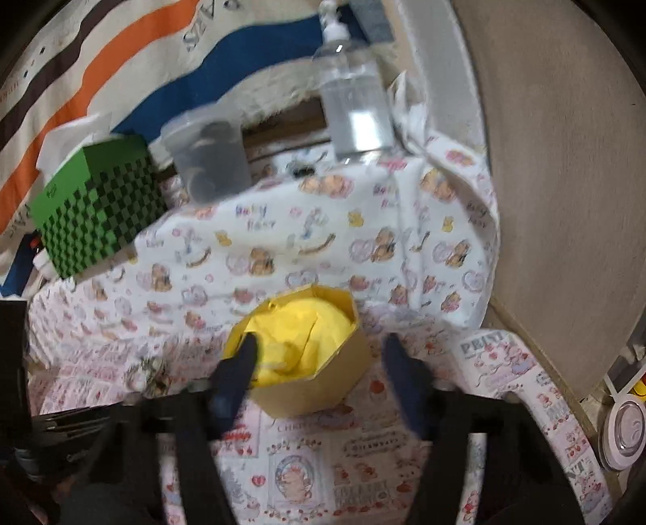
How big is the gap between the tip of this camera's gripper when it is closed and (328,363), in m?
0.040

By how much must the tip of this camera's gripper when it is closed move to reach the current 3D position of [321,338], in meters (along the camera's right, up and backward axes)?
(-0.001, -0.018, -0.072)

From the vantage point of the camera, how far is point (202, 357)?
0.245 meters

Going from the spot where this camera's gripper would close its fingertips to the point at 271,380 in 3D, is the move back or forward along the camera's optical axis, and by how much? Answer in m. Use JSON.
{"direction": "forward", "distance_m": 0.026}

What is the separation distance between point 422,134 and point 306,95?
0.134 meters

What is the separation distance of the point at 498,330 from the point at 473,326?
9.0 cm

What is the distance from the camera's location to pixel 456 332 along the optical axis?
8.34 inches

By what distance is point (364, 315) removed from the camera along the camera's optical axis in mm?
263

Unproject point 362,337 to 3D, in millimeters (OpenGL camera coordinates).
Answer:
(32, -50, -186)

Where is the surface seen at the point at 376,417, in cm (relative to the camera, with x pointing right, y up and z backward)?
(4.1, -10.6, -15.6)

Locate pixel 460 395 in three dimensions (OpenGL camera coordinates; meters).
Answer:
(0.046, -0.041, -0.066)

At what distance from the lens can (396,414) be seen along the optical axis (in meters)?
0.155

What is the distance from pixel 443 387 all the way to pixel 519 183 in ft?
0.673

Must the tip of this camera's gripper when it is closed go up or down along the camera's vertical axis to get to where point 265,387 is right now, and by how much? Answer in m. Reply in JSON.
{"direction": "down", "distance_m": 0.041}

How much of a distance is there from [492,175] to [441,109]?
0.116m

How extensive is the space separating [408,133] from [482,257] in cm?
16.9

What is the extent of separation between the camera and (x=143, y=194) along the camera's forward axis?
0.256 metres

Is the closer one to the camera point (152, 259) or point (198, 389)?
point (198, 389)

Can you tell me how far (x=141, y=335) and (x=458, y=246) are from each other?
17.95 inches

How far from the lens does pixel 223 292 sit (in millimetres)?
269

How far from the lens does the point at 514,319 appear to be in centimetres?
20.6

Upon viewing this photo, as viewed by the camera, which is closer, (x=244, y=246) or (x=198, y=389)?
(x=198, y=389)

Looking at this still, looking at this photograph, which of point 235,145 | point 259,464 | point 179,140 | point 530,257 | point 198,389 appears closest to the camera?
point 198,389

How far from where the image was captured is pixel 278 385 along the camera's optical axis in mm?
150

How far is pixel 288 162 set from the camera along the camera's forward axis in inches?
11.74

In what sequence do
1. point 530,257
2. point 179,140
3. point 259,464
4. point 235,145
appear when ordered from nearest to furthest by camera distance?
point 259,464 → point 530,257 → point 179,140 → point 235,145

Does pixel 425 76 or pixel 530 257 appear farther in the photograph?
pixel 425 76
